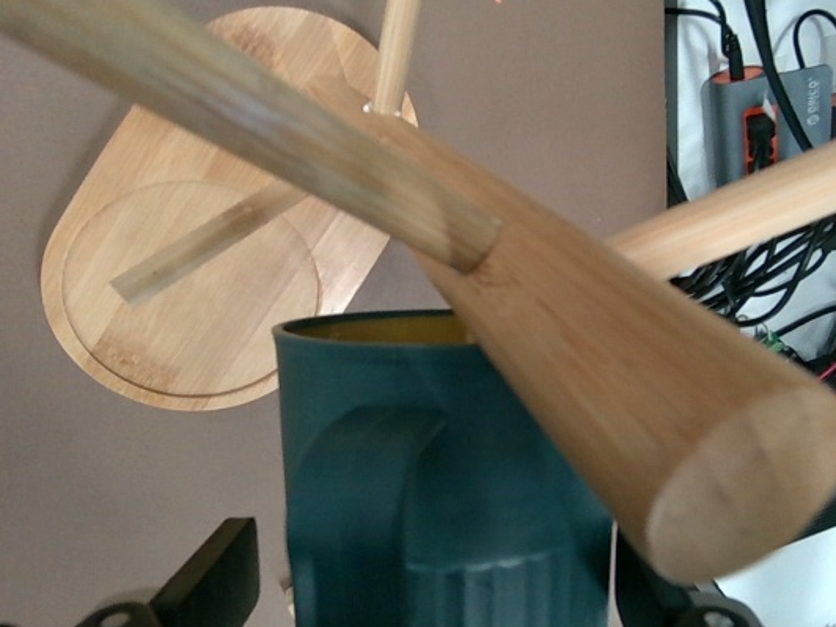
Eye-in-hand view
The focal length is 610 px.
Query: If this photo were rotated 90 degrees counterclockwise, would the thick wooden post near (x=596, y=351) be below or above the cup near (x=425, y=478)?
A) below
B) above
Result: B) above
Query: If your gaze crosses the photo side to side and lands on the thick wooden post near (x=596, y=351) later than the cup near (x=425, y=478), which edge is it heading toward, left or right?
A) right
B) left
Result: A) right
Query: Sorting the cup near (x=425, y=478) and the thick wooden post near (x=596, y=351) by pixel row counted from the top, smallest first, which ends up first in the list: the thick wooden post near (x=596, y=351) or the cup near (x=425, y=478)?
A) the thick wooden post
B) the cup
Result: A) the thick wooden post
